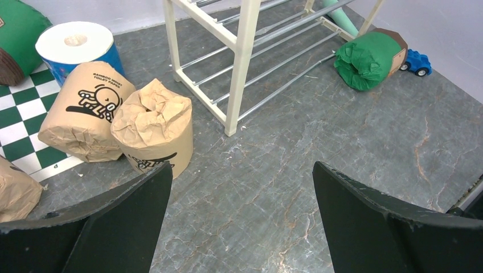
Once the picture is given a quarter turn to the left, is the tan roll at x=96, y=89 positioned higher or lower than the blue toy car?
lower

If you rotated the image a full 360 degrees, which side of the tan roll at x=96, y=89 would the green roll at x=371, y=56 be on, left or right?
right

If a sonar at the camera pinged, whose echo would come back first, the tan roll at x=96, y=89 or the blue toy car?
the tan roll

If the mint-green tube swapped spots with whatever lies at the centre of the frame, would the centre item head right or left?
right

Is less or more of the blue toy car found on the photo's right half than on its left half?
more

